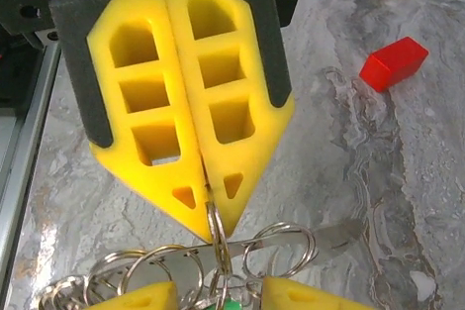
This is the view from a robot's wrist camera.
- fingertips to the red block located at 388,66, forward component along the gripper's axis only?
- About 29.8 centimeters.
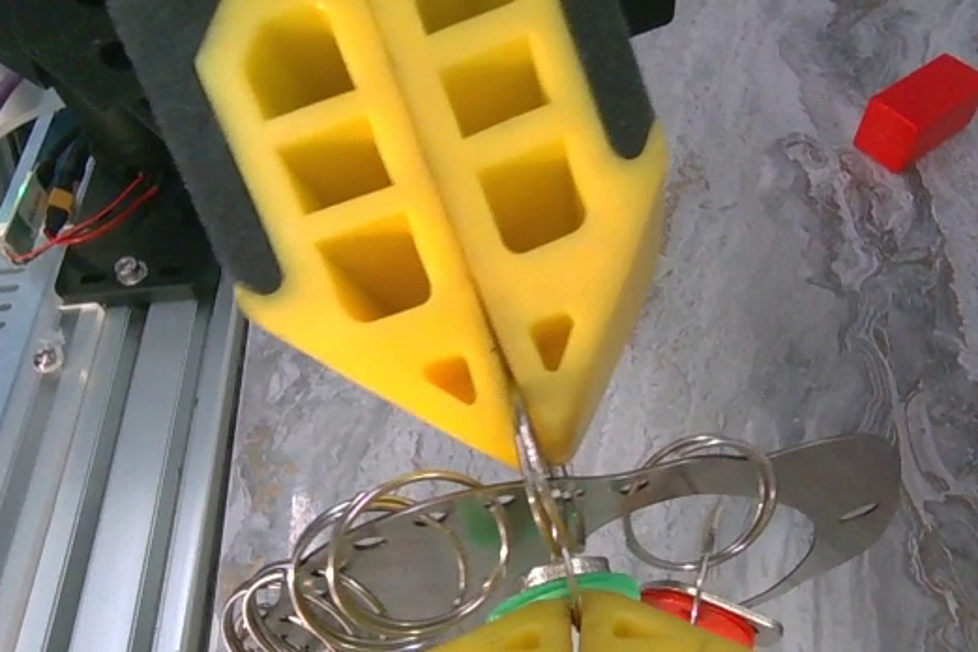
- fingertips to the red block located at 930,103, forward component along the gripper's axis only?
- About 30.2 centimeters.
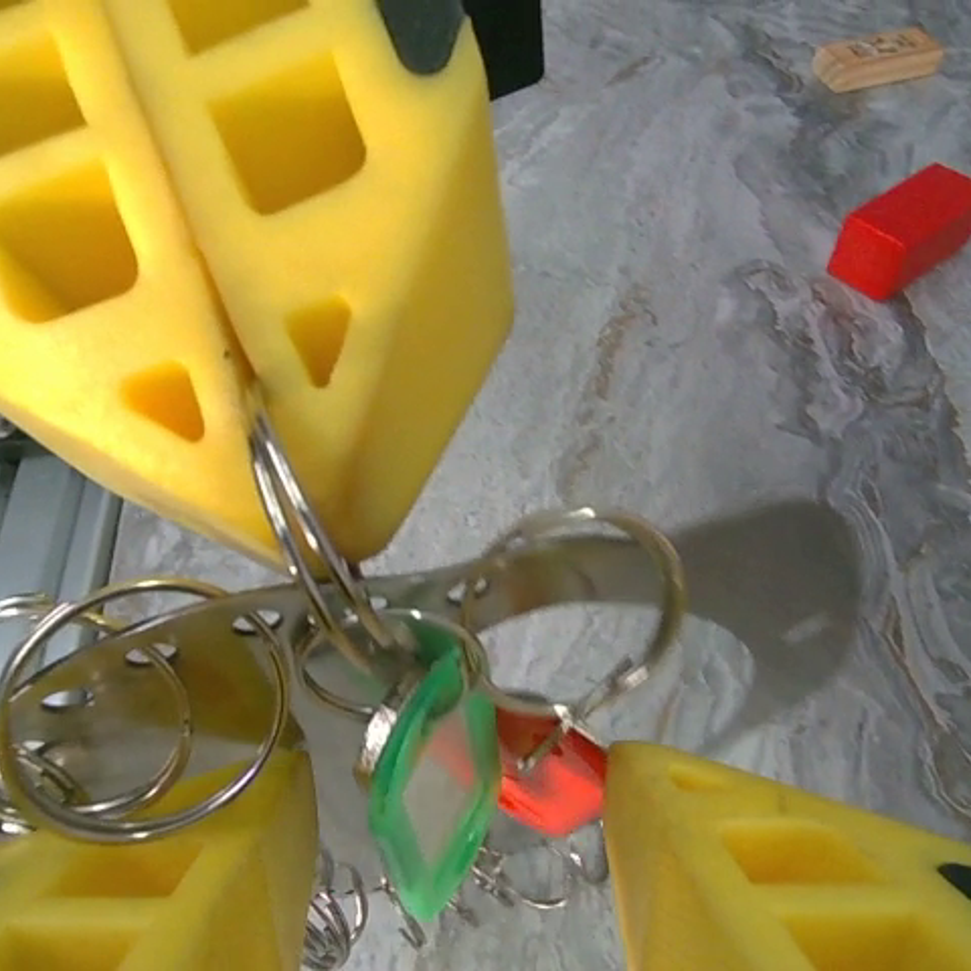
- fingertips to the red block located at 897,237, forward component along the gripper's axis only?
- About 25.9 centimeters.
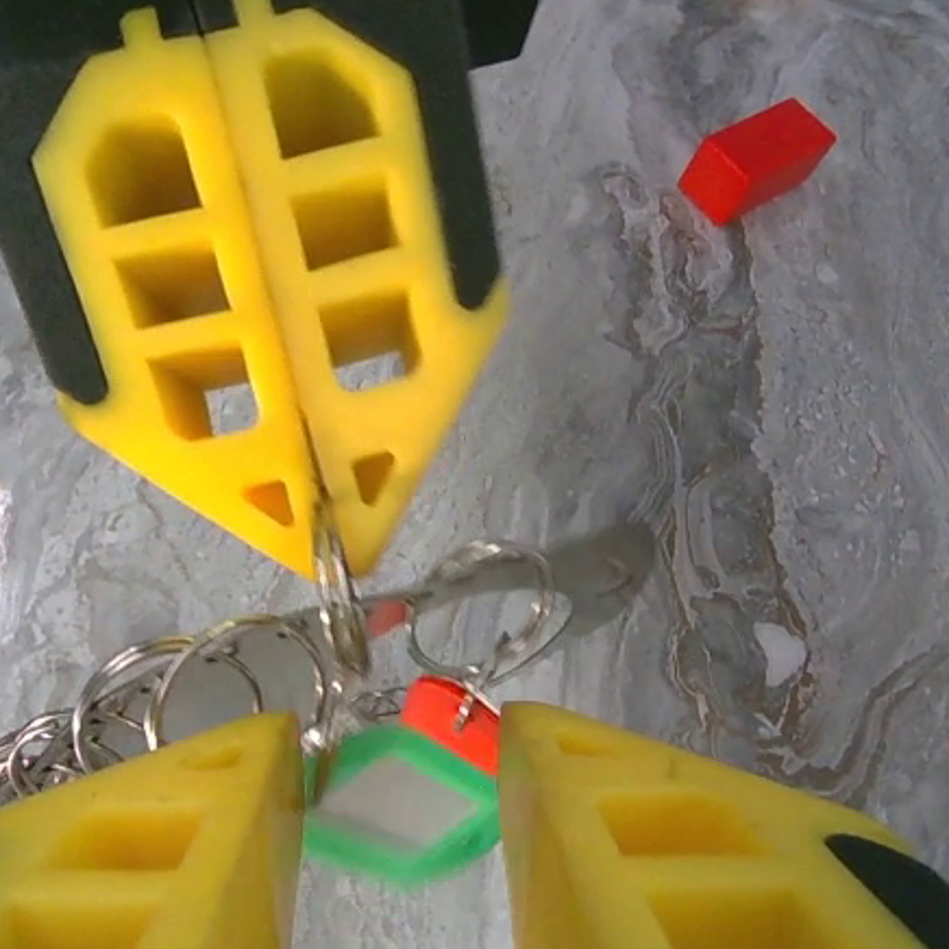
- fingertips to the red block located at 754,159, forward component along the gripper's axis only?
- About 30.7 centimeters.
